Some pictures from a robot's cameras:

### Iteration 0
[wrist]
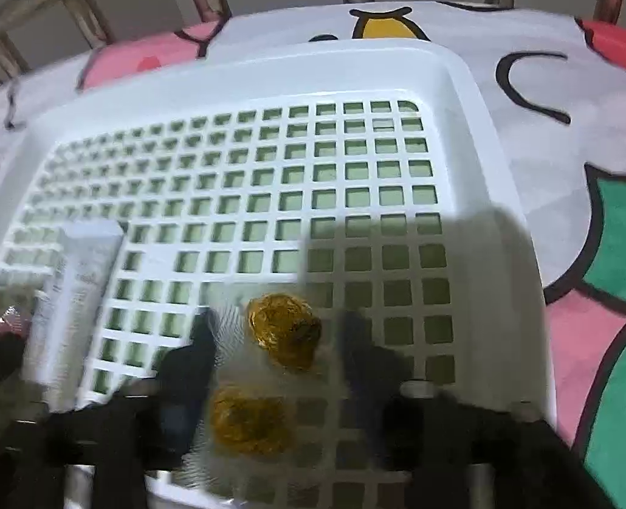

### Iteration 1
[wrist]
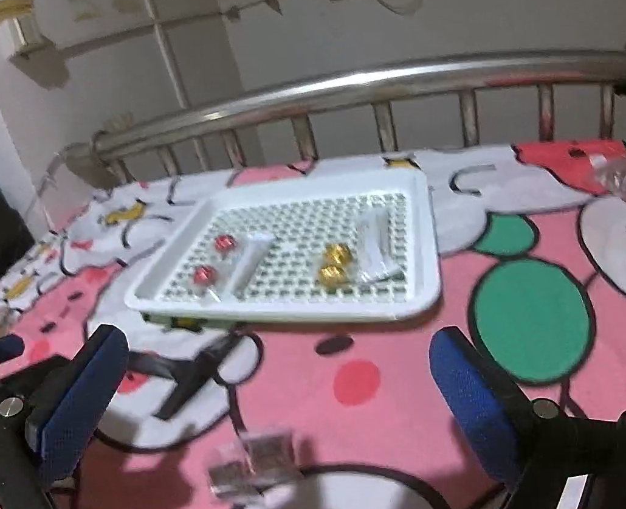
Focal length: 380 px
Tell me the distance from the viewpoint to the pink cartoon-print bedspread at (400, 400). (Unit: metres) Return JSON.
{"estimate_m": 0.254}

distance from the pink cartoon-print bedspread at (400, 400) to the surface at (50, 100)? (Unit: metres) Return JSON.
{"estimate_m": 0.879}

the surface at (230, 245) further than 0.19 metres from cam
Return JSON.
{"estimate": true}

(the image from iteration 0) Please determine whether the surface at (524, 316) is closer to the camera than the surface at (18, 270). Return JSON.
{"estimate": true}

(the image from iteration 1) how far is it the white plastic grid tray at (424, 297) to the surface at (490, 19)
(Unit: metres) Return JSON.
{"estimate_m": 1.477}

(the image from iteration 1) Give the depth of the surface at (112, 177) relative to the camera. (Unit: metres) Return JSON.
{"estimate_m": 0.854}

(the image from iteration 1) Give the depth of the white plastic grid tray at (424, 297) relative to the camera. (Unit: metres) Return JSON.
{"estimate_m": 0.283}

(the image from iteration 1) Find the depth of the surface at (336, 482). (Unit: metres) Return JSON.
{"estimate_m": 0.212}

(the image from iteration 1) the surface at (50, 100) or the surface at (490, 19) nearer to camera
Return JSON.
{"estimate": "surface at (50, 100)"}

